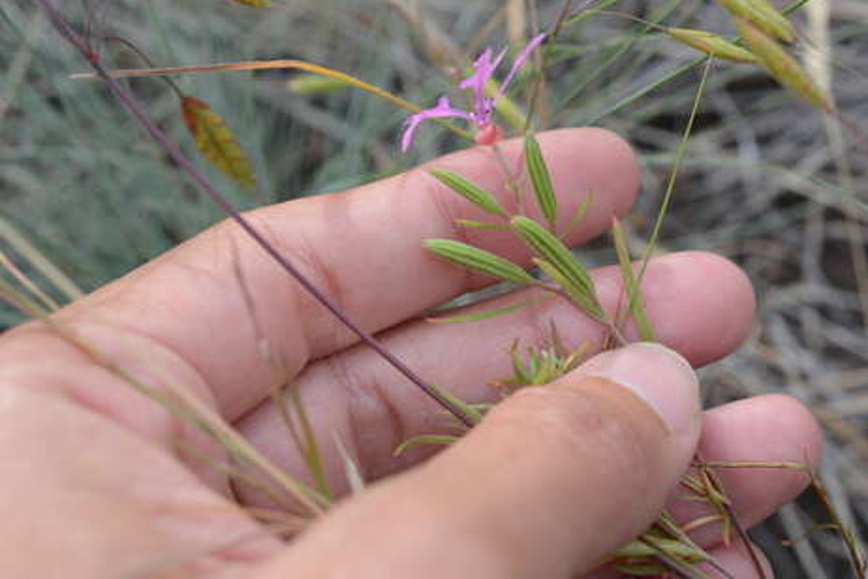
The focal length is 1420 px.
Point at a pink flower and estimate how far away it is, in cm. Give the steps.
Position in the image: (478, 96)
Opposite edges: (403, 149), (545, 36)
Size in pixels = √((545 − 403)² + (149 − 36)²) = 181 px
True size ≈ 2.1 cm
Distance from the camera = focal length × true size / size in pixels = 1420 × 2.1 / 181 = 16.5 cm
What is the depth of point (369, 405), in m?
0.183
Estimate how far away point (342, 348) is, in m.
0.184
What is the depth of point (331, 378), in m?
0.183
